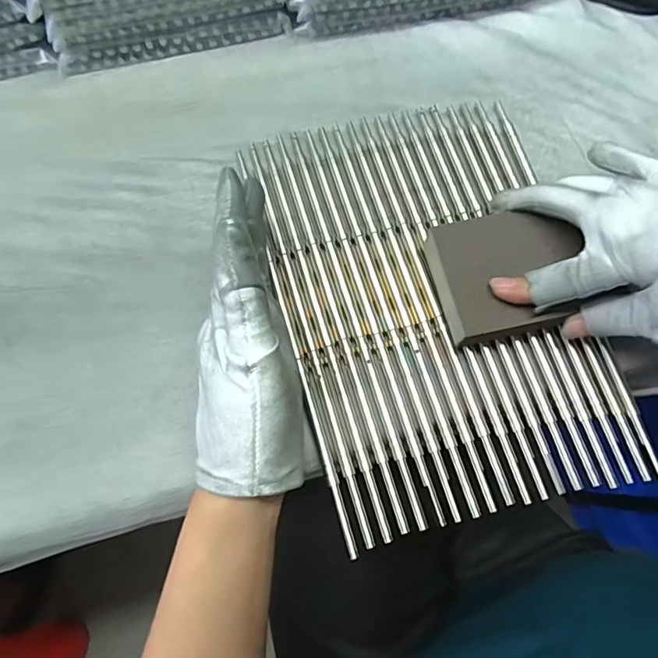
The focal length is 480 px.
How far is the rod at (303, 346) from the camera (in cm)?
29.0
